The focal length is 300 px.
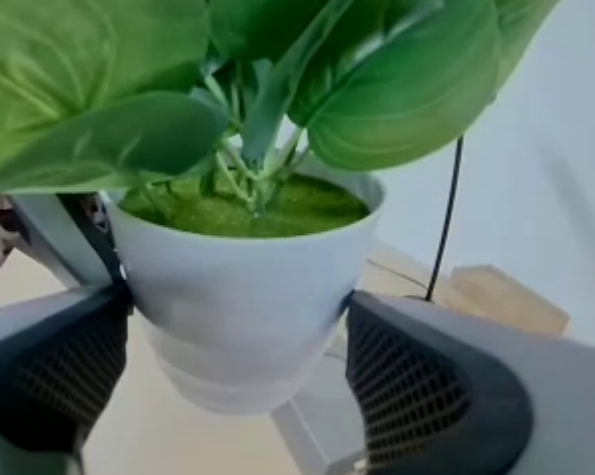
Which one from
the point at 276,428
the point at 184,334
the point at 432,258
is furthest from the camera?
the point at 432,258

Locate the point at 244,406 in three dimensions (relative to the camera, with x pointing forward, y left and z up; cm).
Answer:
(11.2, 1.8, -6.4)

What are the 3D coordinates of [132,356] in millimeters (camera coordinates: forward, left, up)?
(386, 217, -176)

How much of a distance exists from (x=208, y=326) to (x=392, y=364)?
4.7 cm

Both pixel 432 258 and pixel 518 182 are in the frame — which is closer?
pixel 518 182

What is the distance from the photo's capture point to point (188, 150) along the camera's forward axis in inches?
2.51

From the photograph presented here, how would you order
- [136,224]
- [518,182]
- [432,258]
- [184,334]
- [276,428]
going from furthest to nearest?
[432,258]
[518,182]
[276,428]
[184,334]
[136,224]

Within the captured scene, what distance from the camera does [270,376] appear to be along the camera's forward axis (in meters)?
0.102

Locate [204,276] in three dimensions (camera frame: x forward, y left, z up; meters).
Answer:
(0.069, 0.021, -0.010)

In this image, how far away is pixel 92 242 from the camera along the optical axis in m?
0.106

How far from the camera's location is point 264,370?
0.098 m

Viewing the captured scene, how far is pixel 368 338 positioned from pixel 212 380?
0.172ft

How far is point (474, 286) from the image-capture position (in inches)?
22.18

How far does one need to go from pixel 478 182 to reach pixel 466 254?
0.165m

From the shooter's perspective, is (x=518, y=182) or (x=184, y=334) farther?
(x=518, y=182)

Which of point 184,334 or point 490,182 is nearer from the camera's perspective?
point 184,334

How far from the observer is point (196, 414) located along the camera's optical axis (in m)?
0.337

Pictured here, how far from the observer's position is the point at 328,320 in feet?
0.313

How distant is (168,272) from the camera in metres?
0.071

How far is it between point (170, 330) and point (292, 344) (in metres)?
0.036

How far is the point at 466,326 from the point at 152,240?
74mm

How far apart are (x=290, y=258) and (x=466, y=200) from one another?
730 mm

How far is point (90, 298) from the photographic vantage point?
76 mm
